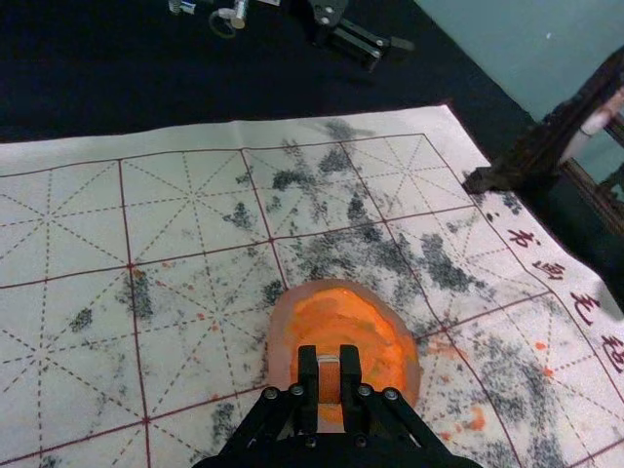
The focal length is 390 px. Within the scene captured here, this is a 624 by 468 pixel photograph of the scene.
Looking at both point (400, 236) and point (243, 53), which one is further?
point (243, 53)

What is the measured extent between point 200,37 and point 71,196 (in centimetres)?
25.0

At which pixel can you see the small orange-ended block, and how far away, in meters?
(329, 380), 0.148 meters

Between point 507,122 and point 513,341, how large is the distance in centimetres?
28.5

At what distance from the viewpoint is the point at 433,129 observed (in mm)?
410

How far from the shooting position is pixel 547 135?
31.8 centimetres

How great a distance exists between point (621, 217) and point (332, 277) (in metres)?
0.22

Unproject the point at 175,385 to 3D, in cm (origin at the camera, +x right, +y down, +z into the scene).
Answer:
(-7.7, 8.7, 21.8)

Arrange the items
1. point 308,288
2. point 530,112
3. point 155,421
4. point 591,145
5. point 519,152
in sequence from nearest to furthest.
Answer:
1. point 155,421
2. point 308,288
3. point 519,152
4. point 591,145
5. point 530,112

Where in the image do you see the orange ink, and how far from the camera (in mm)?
(343, 322), 246 mm

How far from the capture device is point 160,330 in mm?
234

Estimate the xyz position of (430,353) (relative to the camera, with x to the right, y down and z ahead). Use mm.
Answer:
(81, 80, 257)

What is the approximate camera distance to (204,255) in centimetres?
27.1

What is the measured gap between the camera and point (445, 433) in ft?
0.74

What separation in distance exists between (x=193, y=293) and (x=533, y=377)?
0.23 meters

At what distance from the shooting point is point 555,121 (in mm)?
308

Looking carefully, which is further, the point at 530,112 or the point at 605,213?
the point at 530,112

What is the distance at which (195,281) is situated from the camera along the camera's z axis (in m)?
0.26

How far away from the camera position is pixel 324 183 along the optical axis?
33.5cm
